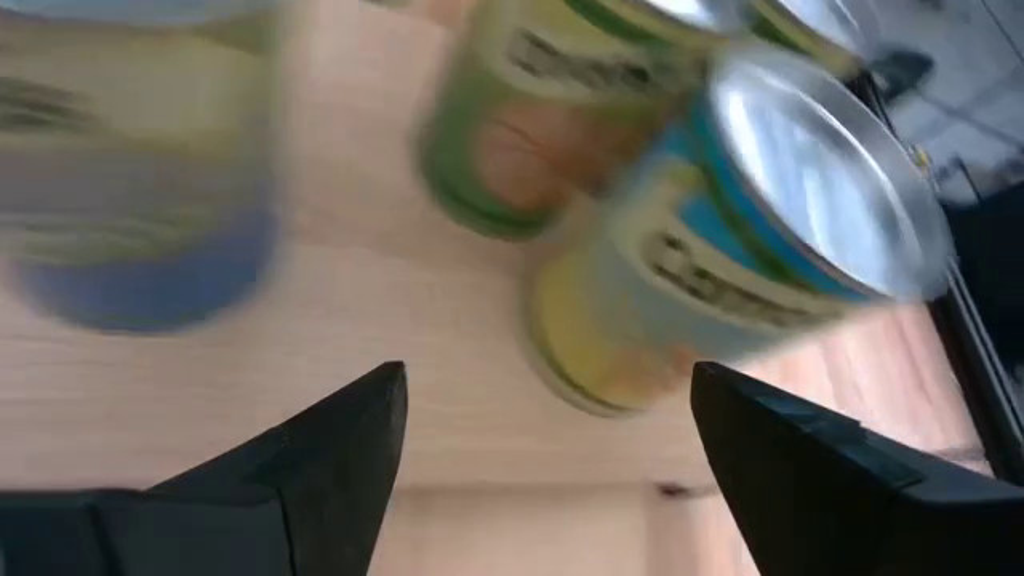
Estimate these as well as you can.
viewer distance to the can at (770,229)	10.3 centimetres
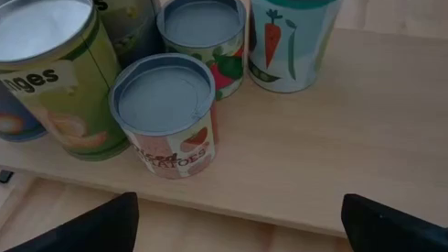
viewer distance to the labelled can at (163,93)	18.6 centimetres
